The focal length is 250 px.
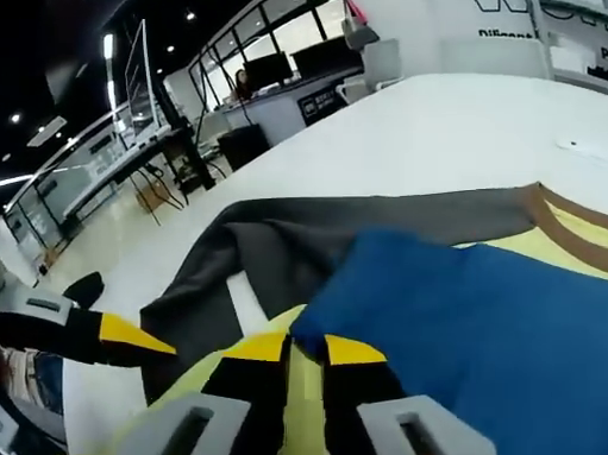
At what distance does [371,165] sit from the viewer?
27.1 centimetres

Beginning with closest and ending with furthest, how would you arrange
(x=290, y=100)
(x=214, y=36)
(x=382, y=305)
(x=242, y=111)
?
1. (x=382, y=305)
2. (x=290, y=100)
3. (x=242, y=111)
4. (x=214, y=36)

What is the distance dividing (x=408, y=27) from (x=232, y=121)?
2076 millimetres

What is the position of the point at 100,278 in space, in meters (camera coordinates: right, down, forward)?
(-0.297, 0.077, 0.273)

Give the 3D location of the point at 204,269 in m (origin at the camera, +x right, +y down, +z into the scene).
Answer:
(-0.085, 0.036, 0.200)

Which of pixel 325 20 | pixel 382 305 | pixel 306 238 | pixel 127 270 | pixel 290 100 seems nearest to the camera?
pixel 382 305

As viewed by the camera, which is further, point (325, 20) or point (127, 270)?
point (325, 20)

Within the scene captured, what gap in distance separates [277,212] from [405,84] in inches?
27.00

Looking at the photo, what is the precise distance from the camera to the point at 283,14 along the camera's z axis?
2892 mm

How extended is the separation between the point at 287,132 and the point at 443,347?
7.233ft

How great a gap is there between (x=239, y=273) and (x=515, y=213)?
0.719 feet

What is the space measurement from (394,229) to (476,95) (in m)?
0.465

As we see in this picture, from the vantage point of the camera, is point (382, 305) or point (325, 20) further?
point (325, 20)

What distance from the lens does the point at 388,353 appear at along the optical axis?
4.01 inches

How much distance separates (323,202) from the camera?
0.216 meters

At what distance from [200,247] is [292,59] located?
4062mm

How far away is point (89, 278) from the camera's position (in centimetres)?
26.5

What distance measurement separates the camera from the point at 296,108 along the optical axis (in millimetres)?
1852

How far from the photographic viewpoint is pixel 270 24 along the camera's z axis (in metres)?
3.158

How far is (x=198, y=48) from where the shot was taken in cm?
418.0

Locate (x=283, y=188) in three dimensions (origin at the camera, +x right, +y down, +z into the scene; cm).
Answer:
(-2.4, -4.7, 29.9)

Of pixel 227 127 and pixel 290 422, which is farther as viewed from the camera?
pixel 227 127

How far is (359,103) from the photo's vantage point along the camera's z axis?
0.558 metres
